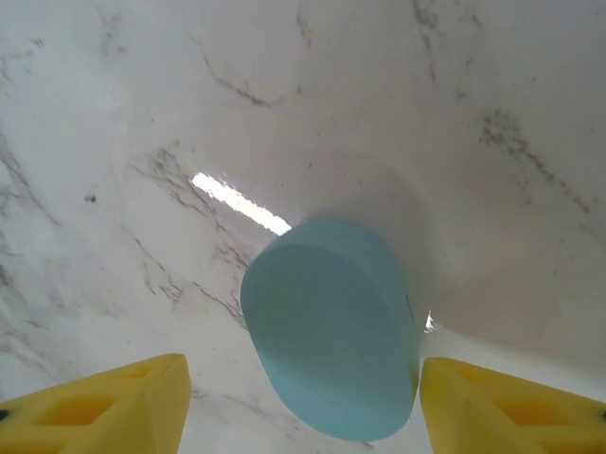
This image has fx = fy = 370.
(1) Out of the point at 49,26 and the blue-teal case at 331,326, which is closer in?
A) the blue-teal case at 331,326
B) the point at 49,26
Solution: A)
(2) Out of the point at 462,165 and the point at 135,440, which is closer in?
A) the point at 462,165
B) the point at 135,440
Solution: B)
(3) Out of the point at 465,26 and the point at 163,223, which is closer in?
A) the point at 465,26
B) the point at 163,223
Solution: A)
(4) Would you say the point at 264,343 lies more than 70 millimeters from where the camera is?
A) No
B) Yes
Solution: B)
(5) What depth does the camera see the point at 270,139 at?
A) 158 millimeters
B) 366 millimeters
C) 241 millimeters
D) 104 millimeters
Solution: D)
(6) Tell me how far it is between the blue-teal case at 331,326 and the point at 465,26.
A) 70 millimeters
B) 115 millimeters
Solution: A)
